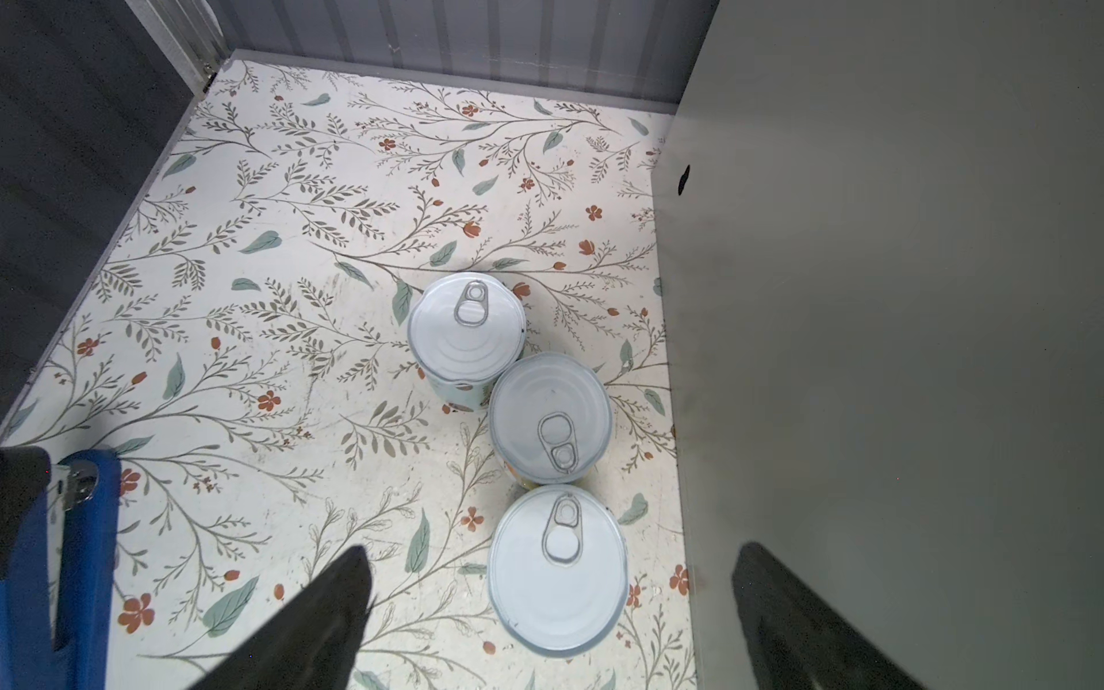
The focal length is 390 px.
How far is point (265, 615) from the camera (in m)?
0.23
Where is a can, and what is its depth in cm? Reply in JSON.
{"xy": [466, 326], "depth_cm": 24.9}
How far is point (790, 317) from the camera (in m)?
0.18
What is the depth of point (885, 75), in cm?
13.4
